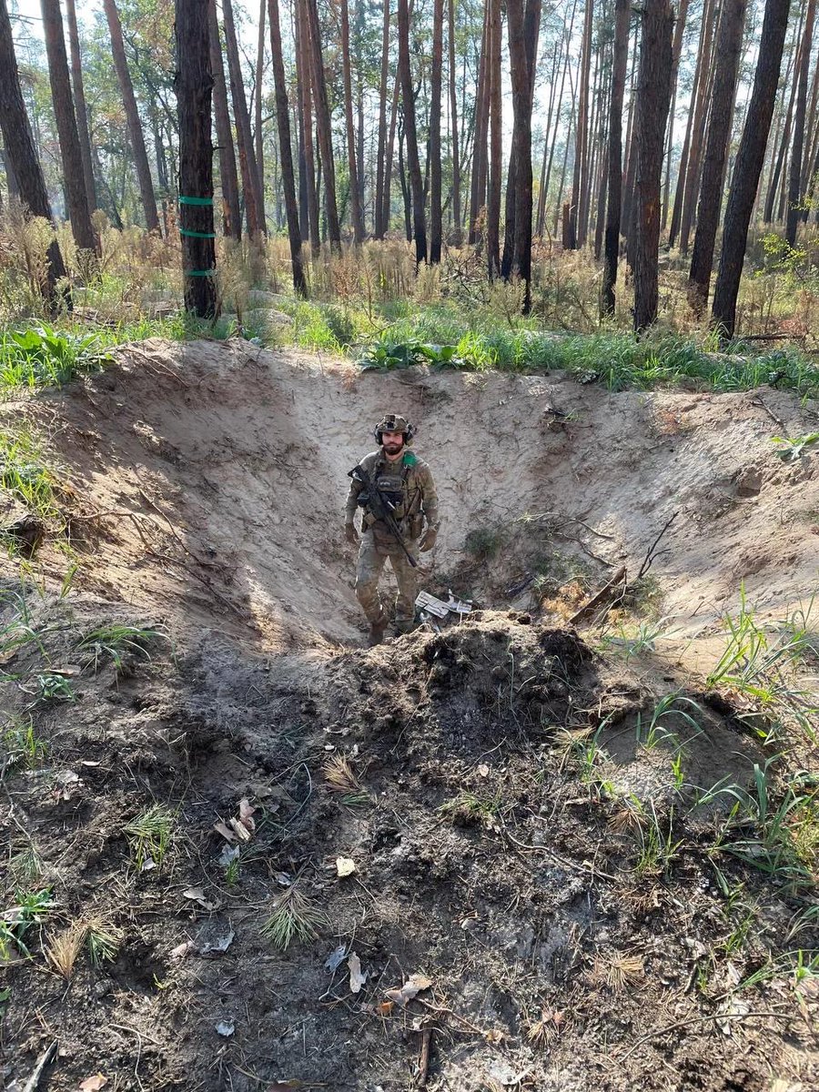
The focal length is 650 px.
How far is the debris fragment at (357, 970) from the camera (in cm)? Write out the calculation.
Edges: (353, 952), (357, 993)
Physical size ≈ 13.9 cm
Apparent size = √((357 - 353)² + (993 - 952)²) = 41 px
Distance from the camera = focal length · physical size / apparent size = 650 · 13.9 / 41 = 220.4 cm
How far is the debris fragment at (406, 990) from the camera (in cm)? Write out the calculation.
Edges: (390, 1002), (427, 977)
Physical size ≈ 14.6 cm
Apparent size = √((427 - 390)² + (1002 - 977)²) = 45 px
Distance from the camera = focal length · physical size / apparent size = 650 · 14.6 / 45 = 210.9 cm
